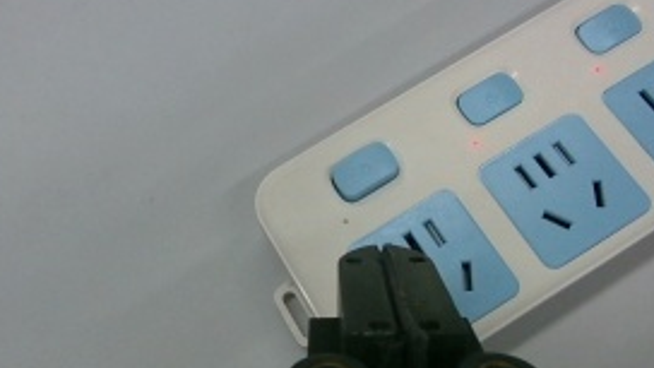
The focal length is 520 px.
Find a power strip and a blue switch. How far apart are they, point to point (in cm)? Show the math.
Power strip: at (549, 150), depth ≈ 14.4 cm
Blue switch: at (614, 25), depth ≈ 15.2 cm
Difference in the image plane ≈ 4.5 cm
Depth difference = 15.2 - 14.4 = 0.8 cm
Total distance = sqrt(difference in the image plane^2 + depth difference^2) = sqrt(4.5^2 + 0.8^2) = 4.6 cm
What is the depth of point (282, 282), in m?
0.171
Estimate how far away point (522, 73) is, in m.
0.151
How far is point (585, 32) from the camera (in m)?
0.153
